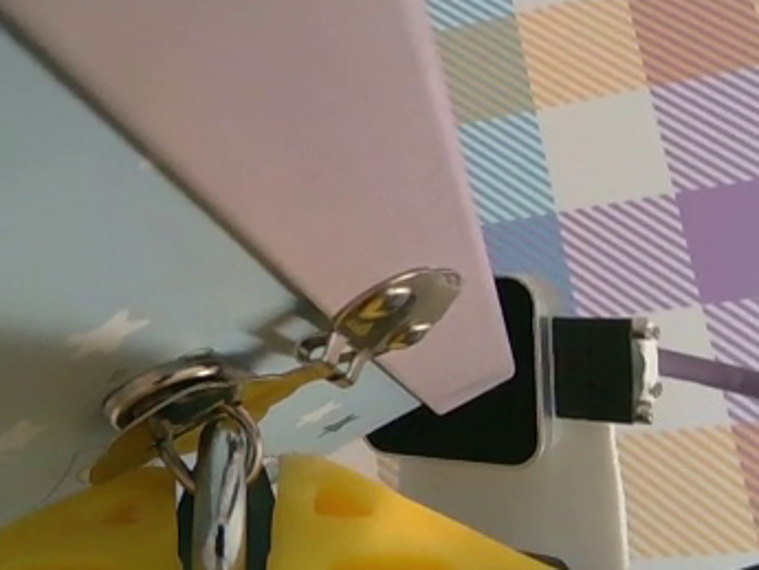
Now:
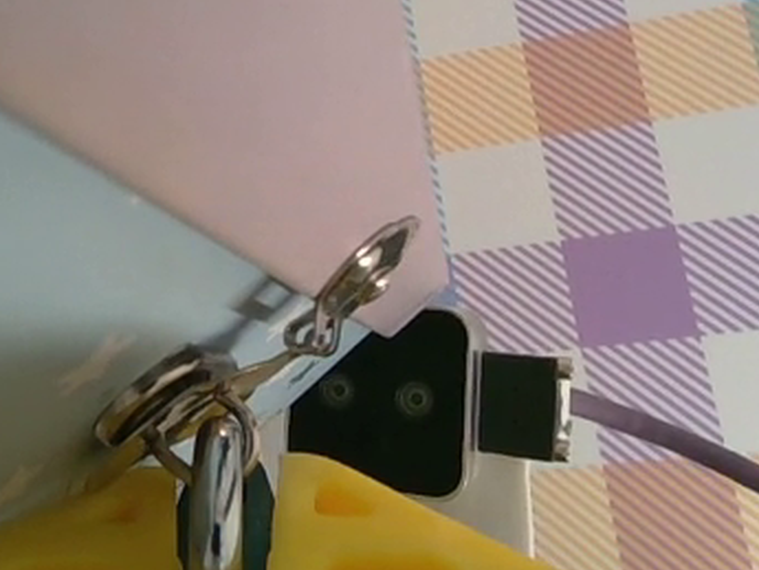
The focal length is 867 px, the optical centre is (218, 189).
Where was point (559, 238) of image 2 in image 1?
[674, 191]
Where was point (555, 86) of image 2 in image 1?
[663, 33]
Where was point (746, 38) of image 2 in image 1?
out of view
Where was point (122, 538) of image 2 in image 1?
on the gripper
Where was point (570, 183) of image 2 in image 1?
[683, 133]
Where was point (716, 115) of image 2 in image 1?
out of view
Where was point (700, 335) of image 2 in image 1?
out of view
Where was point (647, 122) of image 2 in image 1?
out of view
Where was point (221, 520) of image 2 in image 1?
on the gripper
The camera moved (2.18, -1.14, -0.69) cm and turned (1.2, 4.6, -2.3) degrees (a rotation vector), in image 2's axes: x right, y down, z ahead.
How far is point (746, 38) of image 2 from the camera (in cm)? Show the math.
Same point in image 1: out of view, so can't triangulate
Depth by eye: about 70.1 cm
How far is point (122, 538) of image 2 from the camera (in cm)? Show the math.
Same point in image 1: it moves with the camera, so can't triangulate
Depth by eye: about 7.3 cm
